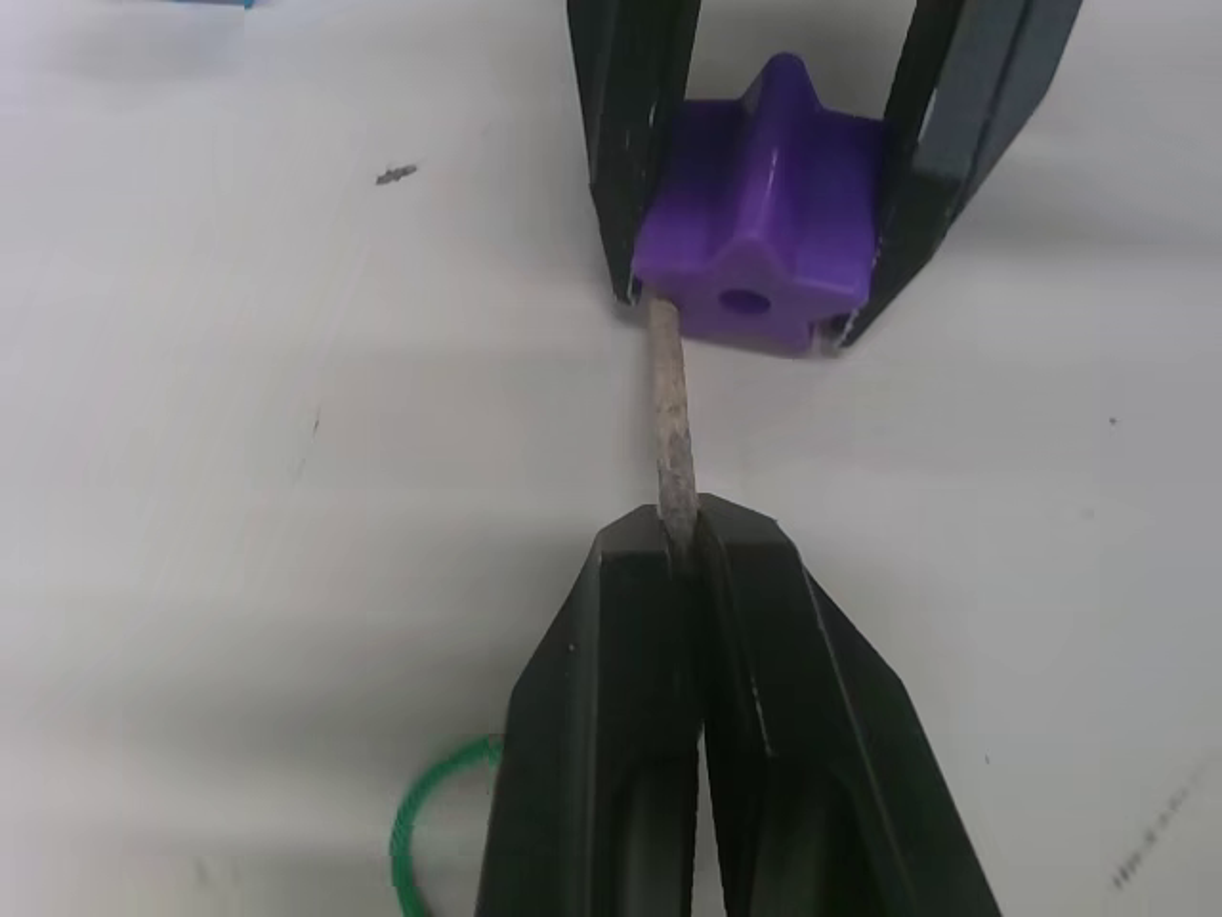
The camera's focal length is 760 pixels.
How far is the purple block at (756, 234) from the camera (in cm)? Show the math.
Actual size: about 3.8 cm
Opposite edges: (741, 336), (784, 55)
Size in the image = sqrt((784 - 741)^2 + (336 - 55)^2) = 284 px
Depth = focal length * actual size / size in the image = 760 * 3.8 / 284 = 10.2 cm
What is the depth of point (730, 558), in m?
0.075
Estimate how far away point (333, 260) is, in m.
0.129
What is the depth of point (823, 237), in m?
0.098
